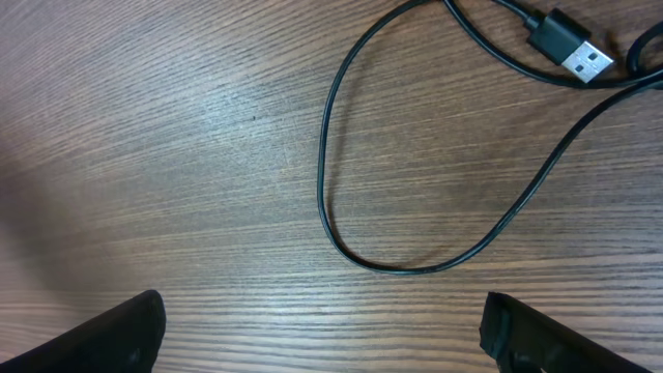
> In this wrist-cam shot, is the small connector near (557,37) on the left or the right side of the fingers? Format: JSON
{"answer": "right"}
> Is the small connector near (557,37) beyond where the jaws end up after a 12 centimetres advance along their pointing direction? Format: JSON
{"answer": false}
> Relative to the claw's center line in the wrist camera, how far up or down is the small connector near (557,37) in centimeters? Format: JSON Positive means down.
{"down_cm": -7.0}
